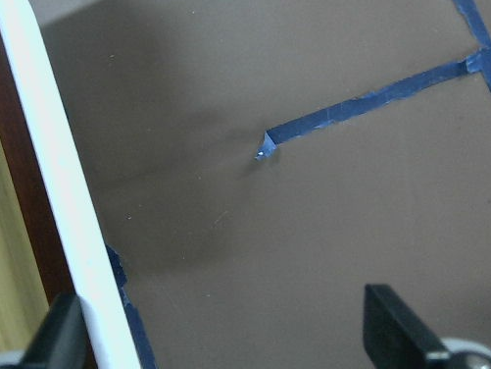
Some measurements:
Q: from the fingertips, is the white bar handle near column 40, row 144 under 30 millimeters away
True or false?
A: false
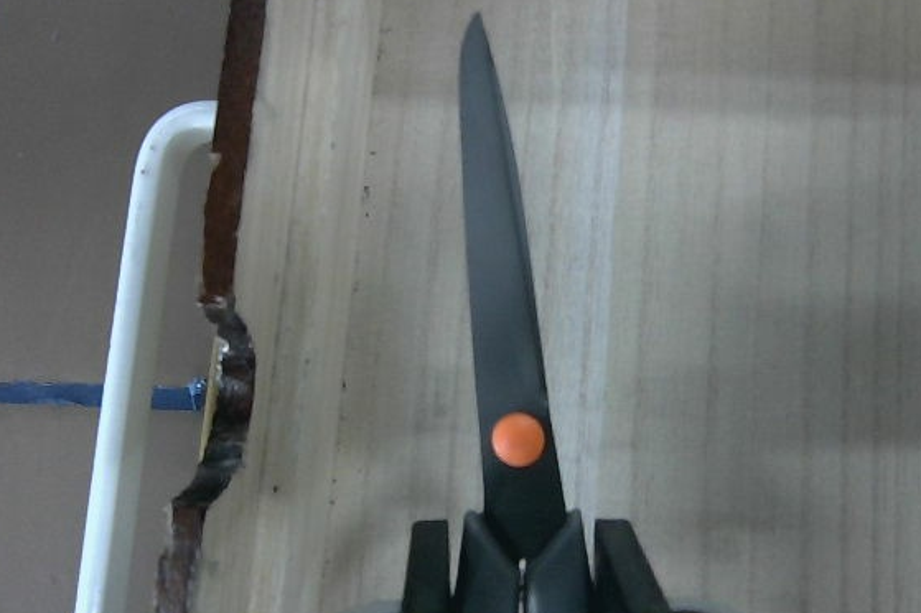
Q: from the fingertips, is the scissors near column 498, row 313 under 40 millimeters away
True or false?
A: false
